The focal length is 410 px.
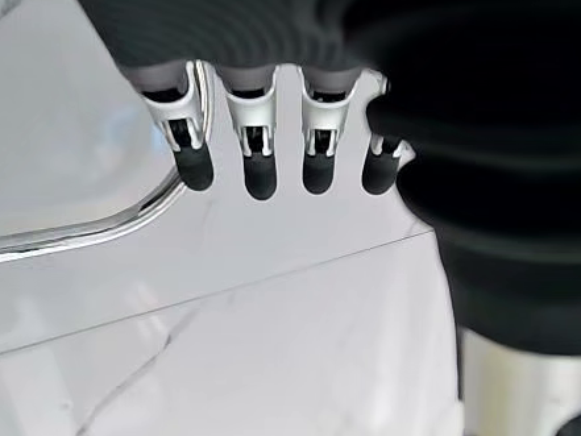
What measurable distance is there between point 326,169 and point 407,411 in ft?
2.695

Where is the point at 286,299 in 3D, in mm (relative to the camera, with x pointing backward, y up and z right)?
(-580, -117, -6)

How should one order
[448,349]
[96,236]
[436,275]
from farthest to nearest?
[448,349] → [436,275] → [96,236]

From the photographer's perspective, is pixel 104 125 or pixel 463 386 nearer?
pixel 463 386

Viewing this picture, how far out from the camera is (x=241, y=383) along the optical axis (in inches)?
22.74

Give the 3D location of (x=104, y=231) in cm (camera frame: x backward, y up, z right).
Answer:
(-36.2, -1.3, -15.7)

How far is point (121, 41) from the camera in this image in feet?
0.262

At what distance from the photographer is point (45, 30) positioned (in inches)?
15.10

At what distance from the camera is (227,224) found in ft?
1.662

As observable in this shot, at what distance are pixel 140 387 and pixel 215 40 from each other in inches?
20.34

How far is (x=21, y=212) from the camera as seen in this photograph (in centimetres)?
40.0

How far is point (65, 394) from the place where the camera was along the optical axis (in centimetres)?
45.5

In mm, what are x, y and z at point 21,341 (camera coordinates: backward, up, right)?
(-422, -126, -271)

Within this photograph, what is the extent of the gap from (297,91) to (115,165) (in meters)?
0.221

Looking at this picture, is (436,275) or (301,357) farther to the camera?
(436,275)

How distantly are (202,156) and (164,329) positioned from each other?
0.398 metres

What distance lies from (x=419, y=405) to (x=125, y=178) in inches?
29.39

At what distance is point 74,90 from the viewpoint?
40.3 cm

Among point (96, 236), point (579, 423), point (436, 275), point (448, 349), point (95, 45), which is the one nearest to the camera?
point (579, 423)

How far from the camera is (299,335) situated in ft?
2.000

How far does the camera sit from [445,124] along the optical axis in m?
0.056

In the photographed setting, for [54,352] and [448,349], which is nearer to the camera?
[54,352]

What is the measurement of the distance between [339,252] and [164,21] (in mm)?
550
